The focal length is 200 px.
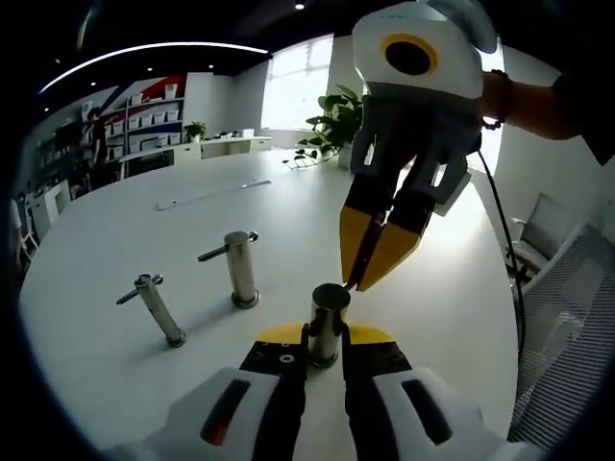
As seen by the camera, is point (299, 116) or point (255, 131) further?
point (255, 131)

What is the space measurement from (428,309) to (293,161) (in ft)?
2.548

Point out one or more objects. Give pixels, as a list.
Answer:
- pin (350, 284)

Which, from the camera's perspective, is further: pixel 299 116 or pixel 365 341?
pixel 299 116

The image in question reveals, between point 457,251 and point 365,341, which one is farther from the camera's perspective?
point 457,251

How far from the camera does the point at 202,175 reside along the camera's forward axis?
1.834 ft

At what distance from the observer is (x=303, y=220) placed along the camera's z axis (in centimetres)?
32.9

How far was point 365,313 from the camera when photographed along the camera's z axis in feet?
0.560

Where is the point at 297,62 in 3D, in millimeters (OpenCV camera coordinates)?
(-437, -3259, 2830)

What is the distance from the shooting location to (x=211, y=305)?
0.156 metres

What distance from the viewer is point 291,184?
20.17 inches

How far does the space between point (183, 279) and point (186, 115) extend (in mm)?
5386

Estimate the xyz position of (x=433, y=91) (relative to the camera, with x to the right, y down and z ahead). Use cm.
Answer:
(6.3, -7.9, 7.9)

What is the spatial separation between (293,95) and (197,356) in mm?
4070

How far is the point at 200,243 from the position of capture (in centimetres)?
23.8

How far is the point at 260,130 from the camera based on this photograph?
153.57 inches

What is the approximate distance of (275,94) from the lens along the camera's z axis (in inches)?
133.87

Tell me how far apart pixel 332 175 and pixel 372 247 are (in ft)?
1.891
